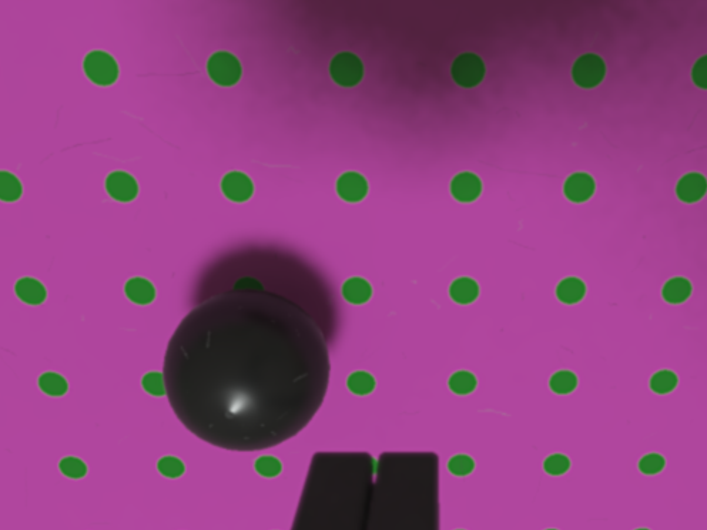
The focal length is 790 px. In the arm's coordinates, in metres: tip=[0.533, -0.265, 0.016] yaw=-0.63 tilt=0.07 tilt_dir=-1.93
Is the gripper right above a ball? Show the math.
Ball: at (245, 369)
Where the gripper would land: (403, 234)
Gap right in the picture ~ -0.037 m
Gap up in the picture ~ -0.019 m
Picture right, in the arm's axes = (cos(yaw), sin(yaw)) = (cos(-0.63), sin(-0.63)) = (0.808, -0.589)
Picture up, in the arm's axes = (-sin(yaw), cos(yaw)) = (0.589, 0.808)
Move = gap right * picture right + gap up * picture up = -0.037 * (0.808, -0.589) + (-0.019) * (0.589, 0.808) = (-0.041, 0.006) m
Target = tip + move = (0.533, -0.265) + (-0.041, 0.006) = (0.492, -0.259) m
Distance to move = sqrt((-0.041)**2 + 0.006**2) = 0.041 m
Lined up (within 0.02 m)? 0.041 >= 0.02, so no
